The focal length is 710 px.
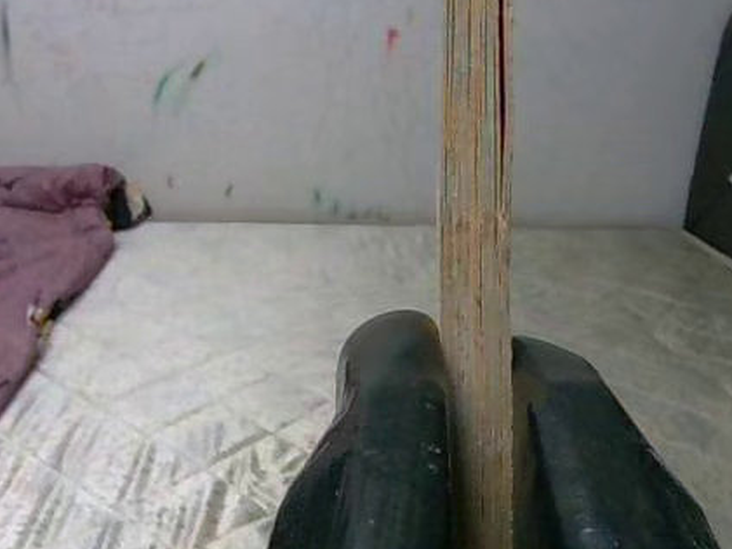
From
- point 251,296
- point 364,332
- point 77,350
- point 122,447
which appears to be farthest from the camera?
point 251,296

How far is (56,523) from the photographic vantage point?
0.664m

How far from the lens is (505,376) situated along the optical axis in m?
0.076

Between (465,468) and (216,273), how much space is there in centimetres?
121.6

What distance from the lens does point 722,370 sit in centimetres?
97.2

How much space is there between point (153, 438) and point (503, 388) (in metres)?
0.780

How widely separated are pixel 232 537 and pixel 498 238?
0.635 meters

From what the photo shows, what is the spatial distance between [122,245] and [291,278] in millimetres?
358

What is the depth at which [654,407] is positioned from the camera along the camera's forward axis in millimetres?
877

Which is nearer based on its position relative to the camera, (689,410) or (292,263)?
(689,410)

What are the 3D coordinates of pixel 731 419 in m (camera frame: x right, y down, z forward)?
(0.464, 0.184, 0.856)

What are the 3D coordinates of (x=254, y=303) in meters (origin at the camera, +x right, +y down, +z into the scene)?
(-0.176, 0.047, 1.143)

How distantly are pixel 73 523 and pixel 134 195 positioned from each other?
0.930m

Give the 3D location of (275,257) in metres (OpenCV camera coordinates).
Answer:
(-0.168, -0.030, 1.346)

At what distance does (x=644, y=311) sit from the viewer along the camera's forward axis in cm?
116.6

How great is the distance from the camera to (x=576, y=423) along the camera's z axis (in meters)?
0.067

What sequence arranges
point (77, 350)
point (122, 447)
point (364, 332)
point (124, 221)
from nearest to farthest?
1. point (364, 332)
2. point (122, 447)
3. point (77, 350)
4. point (124, 221)

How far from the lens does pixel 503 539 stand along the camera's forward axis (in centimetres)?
7.0

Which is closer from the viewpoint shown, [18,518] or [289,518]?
[289,518]

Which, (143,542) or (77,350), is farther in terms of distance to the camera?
(77,350)

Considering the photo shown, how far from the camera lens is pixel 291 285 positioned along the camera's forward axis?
122.0 cm

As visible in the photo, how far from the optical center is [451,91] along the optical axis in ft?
0.275

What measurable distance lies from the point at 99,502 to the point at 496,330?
704mm
